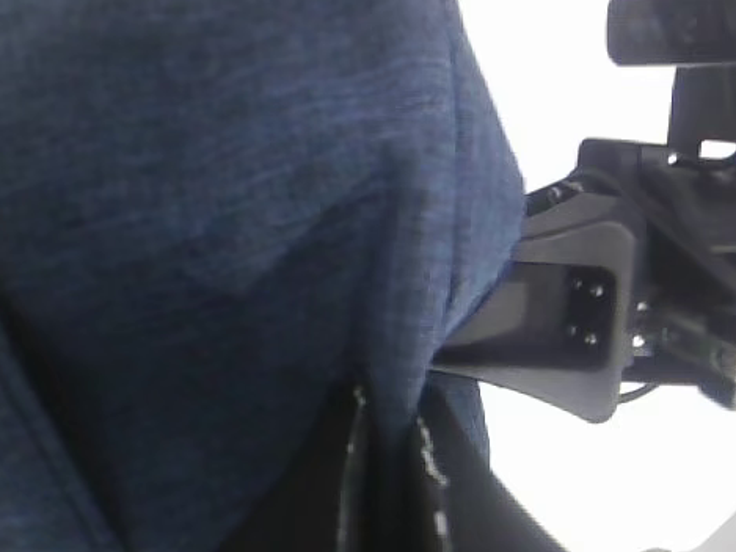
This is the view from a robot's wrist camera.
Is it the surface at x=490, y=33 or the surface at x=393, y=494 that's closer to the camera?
the surface at x=393, y=494
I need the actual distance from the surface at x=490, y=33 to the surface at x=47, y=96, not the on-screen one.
~38.2 centimetres
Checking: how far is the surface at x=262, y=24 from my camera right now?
~11.2 centimetres
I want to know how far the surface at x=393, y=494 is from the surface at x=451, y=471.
~1.2 centimetres
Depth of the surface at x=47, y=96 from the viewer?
~10.9 centimetres
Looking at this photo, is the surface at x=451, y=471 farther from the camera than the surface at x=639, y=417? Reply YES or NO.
NO
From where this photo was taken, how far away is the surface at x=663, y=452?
~51.9 centimetres
